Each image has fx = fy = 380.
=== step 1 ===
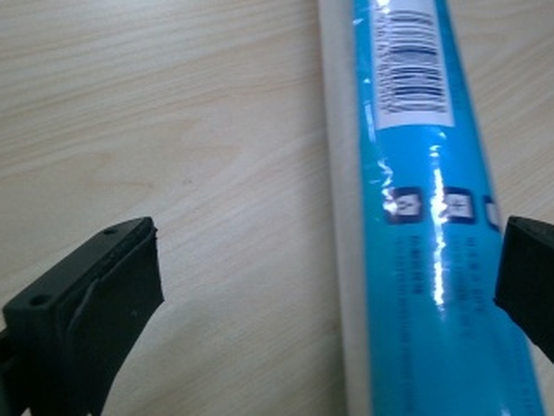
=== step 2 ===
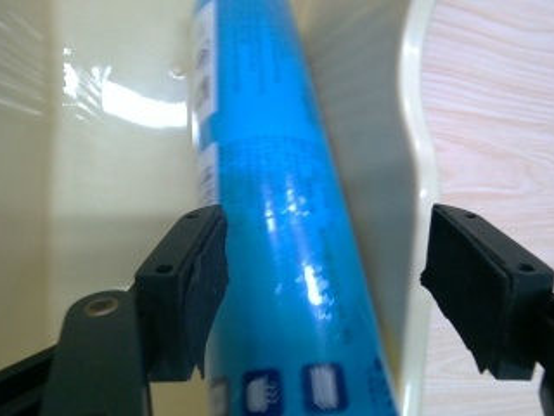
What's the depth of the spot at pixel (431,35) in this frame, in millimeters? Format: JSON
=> {"value_mm": 284}
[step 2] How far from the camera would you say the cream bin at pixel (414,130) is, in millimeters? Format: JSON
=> {"value_mm": 122}
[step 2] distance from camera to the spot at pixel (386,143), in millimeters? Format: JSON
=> {"value_mm": 132}
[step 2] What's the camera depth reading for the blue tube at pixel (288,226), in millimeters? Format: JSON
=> {"value_mm": 128}
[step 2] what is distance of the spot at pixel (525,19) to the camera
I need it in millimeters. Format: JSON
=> {"value_mm": 306}
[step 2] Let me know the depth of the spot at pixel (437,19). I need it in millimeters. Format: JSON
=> {"value_mm": 284}
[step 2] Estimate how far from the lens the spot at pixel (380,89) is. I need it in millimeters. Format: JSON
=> {"value_mm": 138}
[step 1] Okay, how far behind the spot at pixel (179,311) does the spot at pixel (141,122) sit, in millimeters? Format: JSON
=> {"value_mm": 24}
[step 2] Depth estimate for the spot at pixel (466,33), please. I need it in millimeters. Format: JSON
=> {"value_mm": 292}
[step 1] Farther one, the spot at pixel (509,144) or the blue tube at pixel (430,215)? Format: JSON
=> {"value": "spot at pixel (509,144)"}
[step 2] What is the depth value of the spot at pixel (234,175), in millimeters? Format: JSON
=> {"value_mm": 138}
